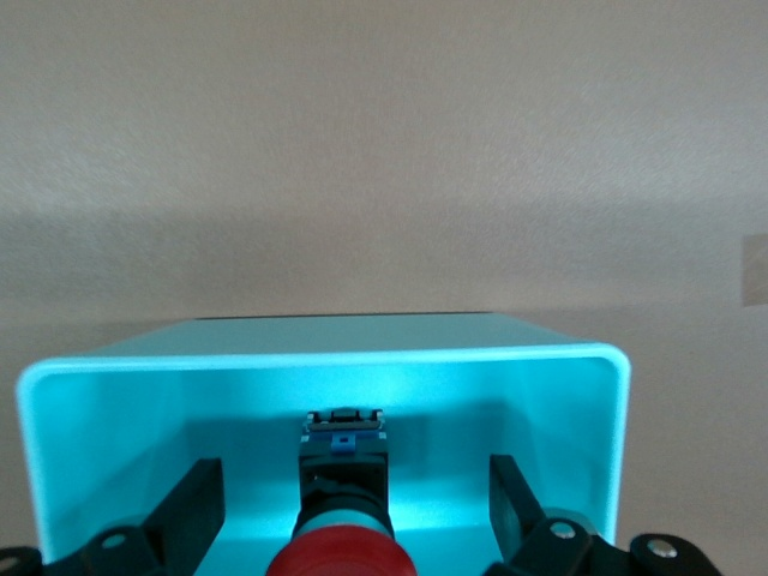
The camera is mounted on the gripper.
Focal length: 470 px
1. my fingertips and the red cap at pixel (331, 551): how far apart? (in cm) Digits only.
5.8
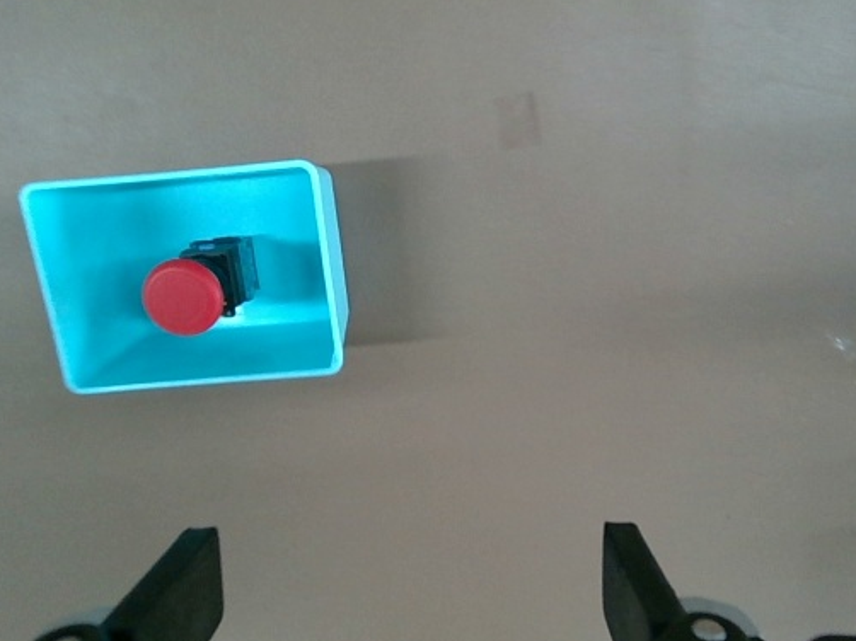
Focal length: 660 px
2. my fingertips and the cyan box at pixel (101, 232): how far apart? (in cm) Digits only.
29.6
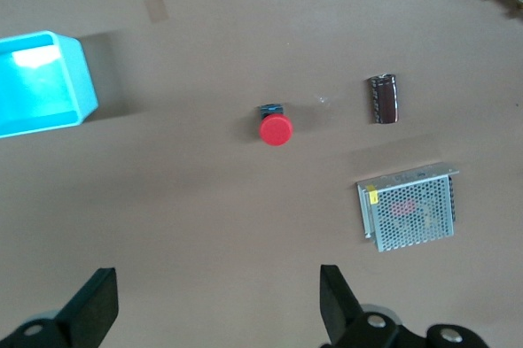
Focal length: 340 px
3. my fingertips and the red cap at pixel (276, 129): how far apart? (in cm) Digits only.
25.7
